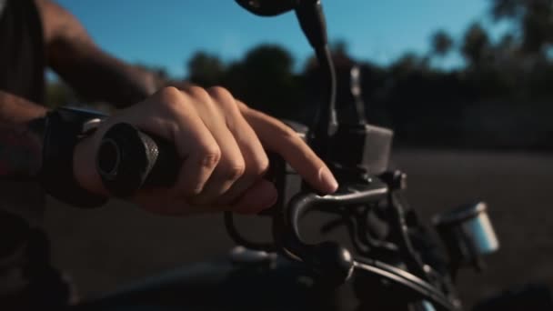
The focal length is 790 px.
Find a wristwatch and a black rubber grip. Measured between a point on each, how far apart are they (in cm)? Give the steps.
Wristwatch: at (63, 152), depth ≈ 58.1 cm
Black rubber grip: at (135, 161), depth ≈ 50.9 cm
Difference across the image ≈ 6.6 cm
Depth difference = 58.1 - 50.9 = 7.2 cm
Distance = sqrt(difference across the image^2 + depth difference^2) = sqrt(6.6^2 + 7.2^2) = 9.8 cm
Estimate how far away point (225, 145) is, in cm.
55.7
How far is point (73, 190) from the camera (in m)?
0.583
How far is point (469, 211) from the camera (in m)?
0.865
